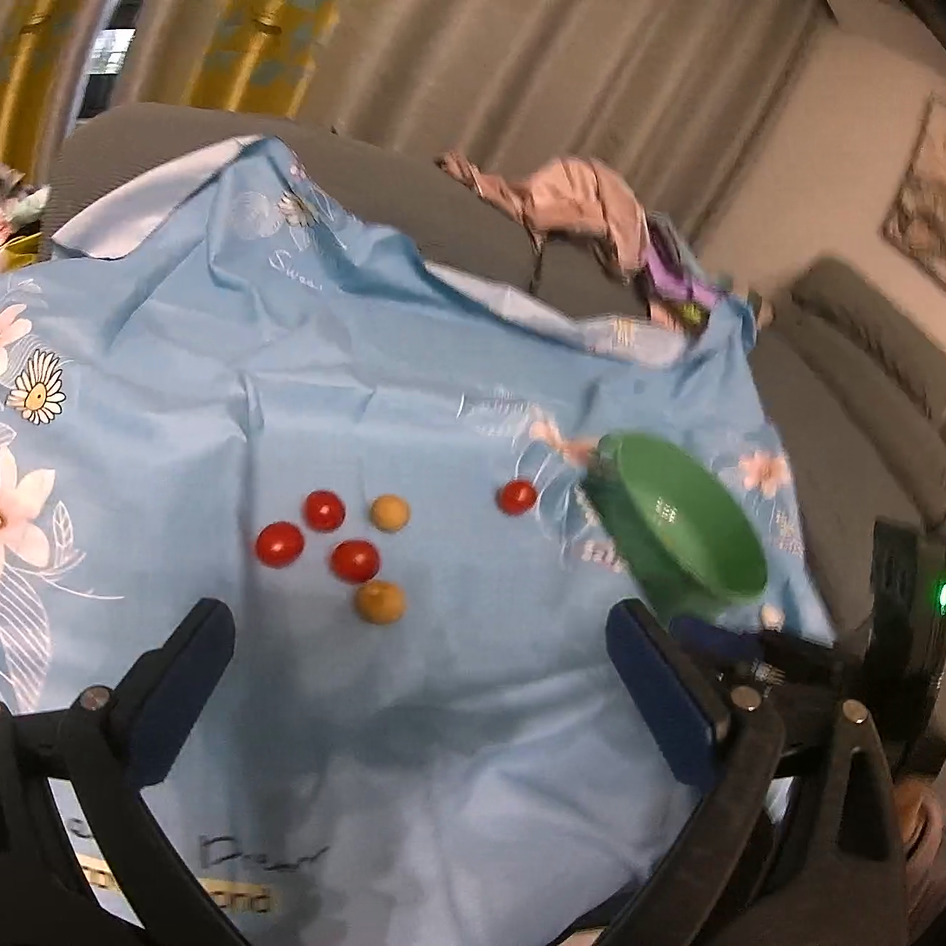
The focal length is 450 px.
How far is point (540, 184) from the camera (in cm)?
62.4
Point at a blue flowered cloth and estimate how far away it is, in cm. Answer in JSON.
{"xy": [82, 461], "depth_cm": 22.4}
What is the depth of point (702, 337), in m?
0.686
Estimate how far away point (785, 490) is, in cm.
62.2
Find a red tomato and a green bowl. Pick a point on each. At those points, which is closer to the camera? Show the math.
Red tomato: at (353, 559), depth ≈ 25.0 cm
Green bowl: at (685, 537), depth ≈ 44.2 cm
Depths: 25.0 < 44.2
Closer: red tomato
